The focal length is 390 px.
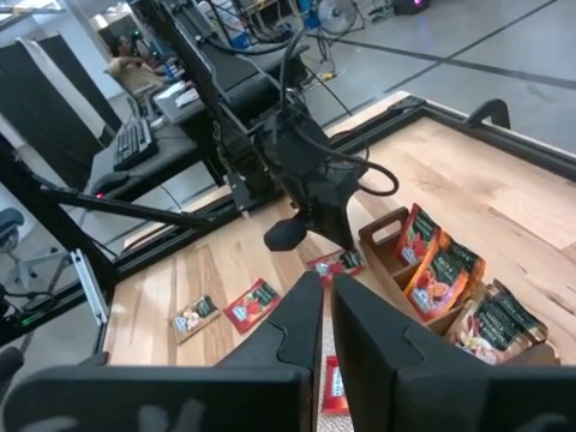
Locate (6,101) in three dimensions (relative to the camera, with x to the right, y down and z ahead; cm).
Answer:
(-246.0, -100.2, 337.4)

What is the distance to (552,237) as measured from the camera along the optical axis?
1.457 feet

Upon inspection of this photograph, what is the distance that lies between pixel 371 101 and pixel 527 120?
48.30 inches

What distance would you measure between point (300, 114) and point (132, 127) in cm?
119.4

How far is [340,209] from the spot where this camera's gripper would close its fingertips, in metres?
0.43

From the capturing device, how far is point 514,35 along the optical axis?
302.2 centimetres

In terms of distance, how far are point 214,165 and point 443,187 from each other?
691 mm

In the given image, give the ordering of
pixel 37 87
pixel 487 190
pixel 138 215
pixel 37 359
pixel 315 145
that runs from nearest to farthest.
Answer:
pixel 315 145 < pixel 487 190 < pixel 138 215 < pixel 37 359 < pixel 37 87

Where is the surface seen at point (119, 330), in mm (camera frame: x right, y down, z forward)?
(-288, 196, 660)

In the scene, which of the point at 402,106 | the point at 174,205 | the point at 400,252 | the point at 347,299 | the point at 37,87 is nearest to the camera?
the point at 347,299

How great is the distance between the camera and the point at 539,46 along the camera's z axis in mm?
2708

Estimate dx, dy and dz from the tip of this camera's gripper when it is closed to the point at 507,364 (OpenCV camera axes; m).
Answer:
(0.162, 0.097, 0.194)

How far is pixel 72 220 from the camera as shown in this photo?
71.6 cm

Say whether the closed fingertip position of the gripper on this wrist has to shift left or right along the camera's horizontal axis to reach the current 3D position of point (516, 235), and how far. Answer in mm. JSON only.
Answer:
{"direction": "right", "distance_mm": 265}

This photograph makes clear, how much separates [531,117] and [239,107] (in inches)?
86.94

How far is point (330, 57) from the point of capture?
4574 millimetres

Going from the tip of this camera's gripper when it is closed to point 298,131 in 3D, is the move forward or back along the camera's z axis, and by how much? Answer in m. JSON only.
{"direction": "forward", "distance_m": 0.330}

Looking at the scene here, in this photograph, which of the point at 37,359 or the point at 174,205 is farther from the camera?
the point at 37,359

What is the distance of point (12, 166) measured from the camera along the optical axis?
643 mm

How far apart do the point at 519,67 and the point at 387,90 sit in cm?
92.5

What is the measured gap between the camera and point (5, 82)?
341.2 centimetres

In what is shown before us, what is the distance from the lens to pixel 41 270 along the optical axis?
302.2 centimetres

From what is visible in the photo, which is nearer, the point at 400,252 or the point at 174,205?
the point at 400,252

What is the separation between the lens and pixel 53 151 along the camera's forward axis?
349.1 cm

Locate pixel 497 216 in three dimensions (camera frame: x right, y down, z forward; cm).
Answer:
(27.3, 0.1, 50.4)

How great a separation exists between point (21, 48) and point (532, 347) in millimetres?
4513

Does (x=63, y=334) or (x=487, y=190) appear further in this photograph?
(x=63, y=334)
